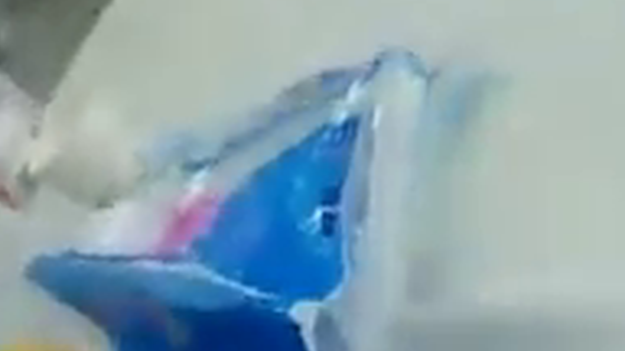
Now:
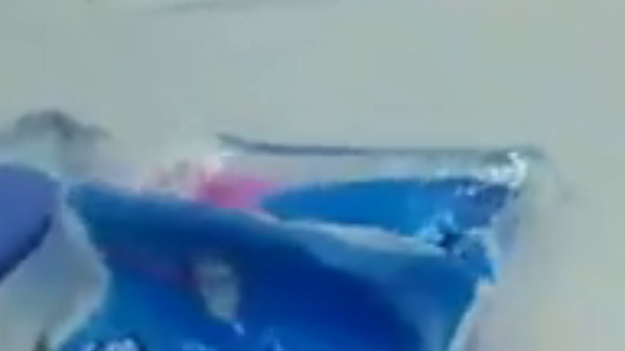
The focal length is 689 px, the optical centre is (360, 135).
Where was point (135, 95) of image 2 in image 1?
[388, 39]
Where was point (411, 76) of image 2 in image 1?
out of view
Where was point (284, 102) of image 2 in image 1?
out of view
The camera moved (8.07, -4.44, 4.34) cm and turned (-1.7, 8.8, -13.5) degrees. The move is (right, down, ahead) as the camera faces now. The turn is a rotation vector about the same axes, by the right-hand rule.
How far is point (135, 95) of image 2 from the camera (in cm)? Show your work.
In image 1: (388, 39)
Lens distortion: too large to triangulate
Depth ≈ 31.7 cm
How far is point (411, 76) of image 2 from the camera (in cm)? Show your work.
In image 1: out of view, so can't triangulate
Depth ≈ 24.1 cm
